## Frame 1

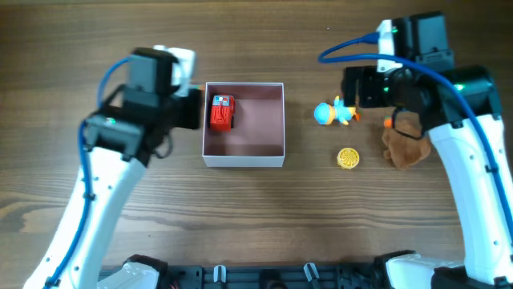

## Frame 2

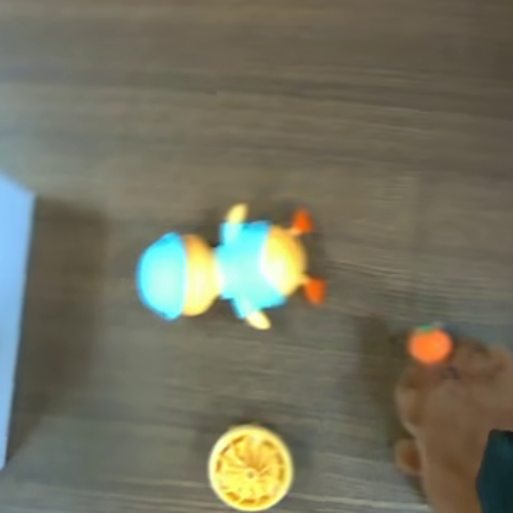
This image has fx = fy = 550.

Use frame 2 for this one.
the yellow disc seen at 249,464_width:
52 mm
